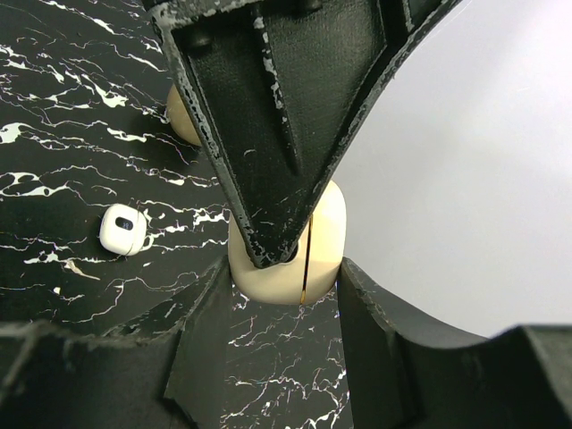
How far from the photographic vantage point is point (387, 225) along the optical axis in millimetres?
659

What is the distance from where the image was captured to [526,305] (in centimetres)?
53.1

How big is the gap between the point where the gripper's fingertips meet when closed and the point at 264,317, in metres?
0.38

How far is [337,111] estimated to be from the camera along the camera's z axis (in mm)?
104

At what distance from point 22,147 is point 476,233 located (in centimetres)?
62.1

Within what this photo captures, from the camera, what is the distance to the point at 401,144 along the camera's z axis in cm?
64.6

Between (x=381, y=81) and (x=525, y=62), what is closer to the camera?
(x=381, y=81)

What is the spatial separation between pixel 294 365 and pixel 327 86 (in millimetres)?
493

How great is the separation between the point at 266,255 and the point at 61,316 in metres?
0.28

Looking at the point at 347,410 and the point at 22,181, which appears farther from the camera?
the point at 347,410

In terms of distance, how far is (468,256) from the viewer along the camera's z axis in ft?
1.90

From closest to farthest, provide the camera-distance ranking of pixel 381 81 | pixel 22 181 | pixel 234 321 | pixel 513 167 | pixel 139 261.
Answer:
1. pixel 381 81
2. pixel 22 181
3. pixel 139 261
4. pixel 234 321
5. pixel 513 167

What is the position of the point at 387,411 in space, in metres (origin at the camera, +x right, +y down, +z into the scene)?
(0.020, 0.040, 0.071)

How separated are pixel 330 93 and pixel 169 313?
2.93 inches

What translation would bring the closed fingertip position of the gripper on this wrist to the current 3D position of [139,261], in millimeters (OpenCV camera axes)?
(-164, 28, 237)

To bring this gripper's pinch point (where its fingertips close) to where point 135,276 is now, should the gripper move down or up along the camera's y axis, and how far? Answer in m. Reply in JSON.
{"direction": "down", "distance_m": 0.043}

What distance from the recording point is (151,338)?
6.8cm

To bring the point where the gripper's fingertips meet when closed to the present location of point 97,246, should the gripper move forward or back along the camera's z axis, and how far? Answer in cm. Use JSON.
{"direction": "forward", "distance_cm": 20.6}

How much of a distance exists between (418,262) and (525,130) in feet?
0.88

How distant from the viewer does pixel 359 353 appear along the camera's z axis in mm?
97

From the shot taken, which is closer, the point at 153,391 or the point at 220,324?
the point at 153,391

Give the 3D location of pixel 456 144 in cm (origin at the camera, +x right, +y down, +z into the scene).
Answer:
(28.4, -12.6, 59.2)

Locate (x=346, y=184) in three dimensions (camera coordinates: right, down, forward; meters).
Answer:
(0.115, -0.068, 0.708)

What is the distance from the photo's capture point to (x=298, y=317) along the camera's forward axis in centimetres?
57.3

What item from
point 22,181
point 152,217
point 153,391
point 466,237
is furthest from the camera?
point 466,237

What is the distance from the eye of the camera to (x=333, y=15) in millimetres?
91

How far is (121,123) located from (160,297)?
224 mm
